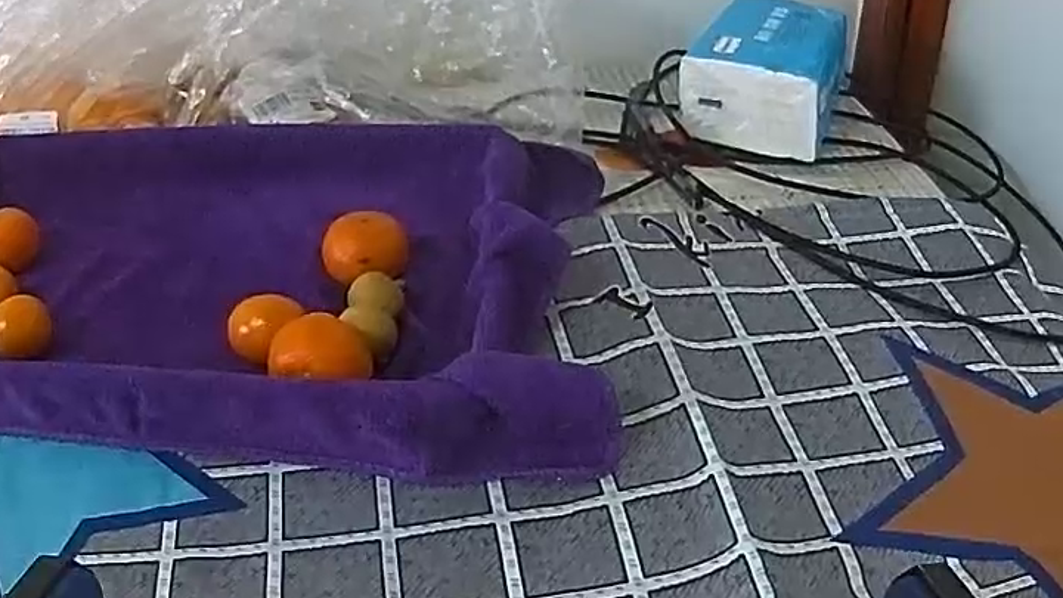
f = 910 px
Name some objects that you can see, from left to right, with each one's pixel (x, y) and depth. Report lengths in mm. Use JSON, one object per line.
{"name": "orange fruit", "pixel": [253, 324], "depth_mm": 383}
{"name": "orange fruit", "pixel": [313, 346], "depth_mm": 356}
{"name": "orange fruit", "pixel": [355, 244], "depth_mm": 422}

